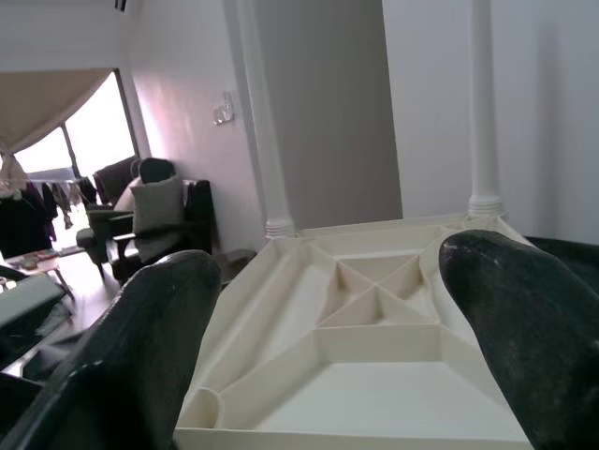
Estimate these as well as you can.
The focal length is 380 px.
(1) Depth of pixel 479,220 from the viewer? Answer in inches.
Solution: 21.5 in
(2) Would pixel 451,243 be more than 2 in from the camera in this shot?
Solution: Yes
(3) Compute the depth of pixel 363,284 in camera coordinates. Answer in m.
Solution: 0.402 m
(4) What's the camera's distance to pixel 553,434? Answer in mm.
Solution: 64 mm
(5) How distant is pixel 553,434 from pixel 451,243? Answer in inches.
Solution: 1.7 in
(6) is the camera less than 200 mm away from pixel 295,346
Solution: No
